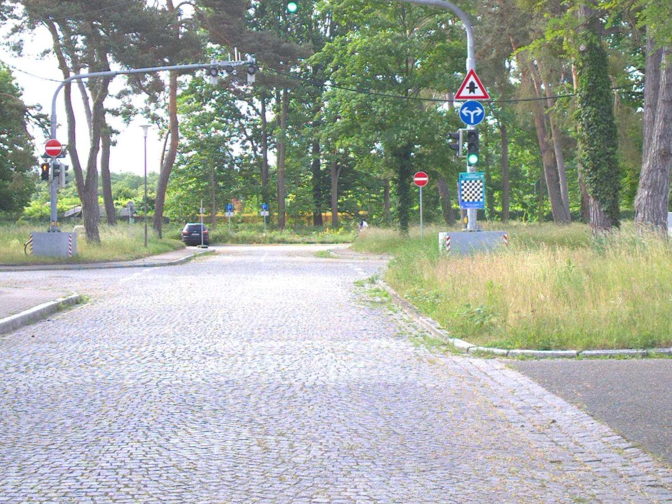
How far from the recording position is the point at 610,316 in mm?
18239

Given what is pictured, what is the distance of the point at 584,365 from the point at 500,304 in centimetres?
363

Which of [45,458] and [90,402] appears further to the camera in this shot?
[90,402]

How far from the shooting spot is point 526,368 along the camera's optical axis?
625 inches

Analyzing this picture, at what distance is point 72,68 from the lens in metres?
53.4

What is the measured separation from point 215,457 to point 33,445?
1386mm

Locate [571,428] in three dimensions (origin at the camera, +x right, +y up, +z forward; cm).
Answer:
(177, -132, 1160)

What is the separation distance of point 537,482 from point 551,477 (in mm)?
154

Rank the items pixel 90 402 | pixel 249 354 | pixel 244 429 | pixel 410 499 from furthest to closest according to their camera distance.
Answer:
1. pixel 249 354
2. pixel 90 402
3. pixel 244 429
4. pixel 410 499

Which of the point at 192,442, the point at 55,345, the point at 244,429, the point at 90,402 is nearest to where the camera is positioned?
the point at 192,442

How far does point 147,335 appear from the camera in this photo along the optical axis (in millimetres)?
19857

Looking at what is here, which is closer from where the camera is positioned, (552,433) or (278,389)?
(552,433)

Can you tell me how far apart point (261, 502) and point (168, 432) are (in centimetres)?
264

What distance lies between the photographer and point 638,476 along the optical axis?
9425 mm

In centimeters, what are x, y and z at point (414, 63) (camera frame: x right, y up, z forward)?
(342, 813, 6691)

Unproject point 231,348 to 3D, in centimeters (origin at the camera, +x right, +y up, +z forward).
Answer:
(-118, -109, 1744)

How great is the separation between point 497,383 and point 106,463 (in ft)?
20.2

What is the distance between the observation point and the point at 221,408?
12048 millimetres

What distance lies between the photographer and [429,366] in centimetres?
1575

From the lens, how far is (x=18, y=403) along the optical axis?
1263 cm

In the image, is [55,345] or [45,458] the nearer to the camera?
[45,458]

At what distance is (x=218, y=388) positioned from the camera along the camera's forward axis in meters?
13.5

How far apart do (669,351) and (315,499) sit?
9.28 m
